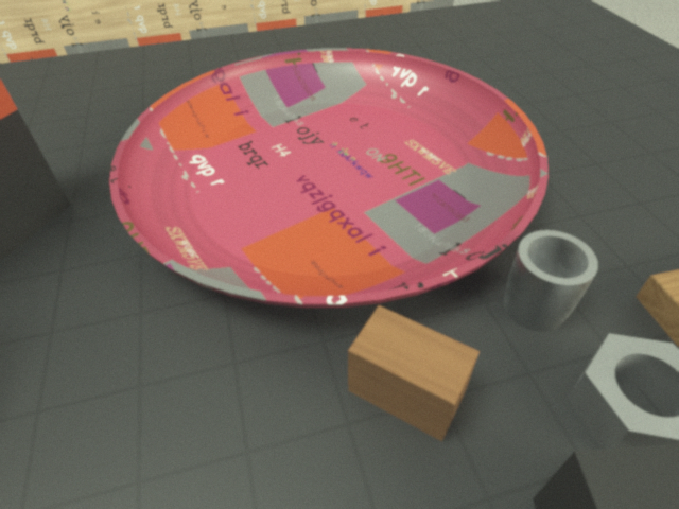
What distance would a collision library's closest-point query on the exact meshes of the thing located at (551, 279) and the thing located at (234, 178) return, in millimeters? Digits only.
5
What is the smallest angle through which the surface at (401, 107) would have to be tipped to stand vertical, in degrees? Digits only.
67
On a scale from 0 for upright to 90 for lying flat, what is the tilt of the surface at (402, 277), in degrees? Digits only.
61
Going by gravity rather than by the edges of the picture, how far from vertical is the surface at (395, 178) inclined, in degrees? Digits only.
90
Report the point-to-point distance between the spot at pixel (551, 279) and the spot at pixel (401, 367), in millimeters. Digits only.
70
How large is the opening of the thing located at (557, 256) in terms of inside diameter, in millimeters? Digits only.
23
